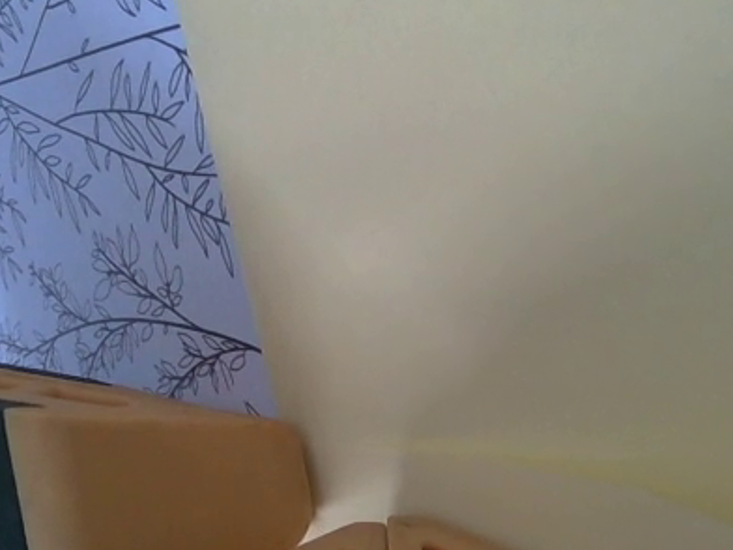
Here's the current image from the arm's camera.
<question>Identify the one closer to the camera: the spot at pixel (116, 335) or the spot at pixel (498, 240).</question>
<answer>the spot at pixel (498, 240)</answer>
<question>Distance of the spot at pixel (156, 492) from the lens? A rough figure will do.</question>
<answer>8 cm</answer>
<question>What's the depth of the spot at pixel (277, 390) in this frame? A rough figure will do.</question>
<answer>10 cm</answer>
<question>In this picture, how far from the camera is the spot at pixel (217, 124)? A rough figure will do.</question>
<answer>10 cm</answer>
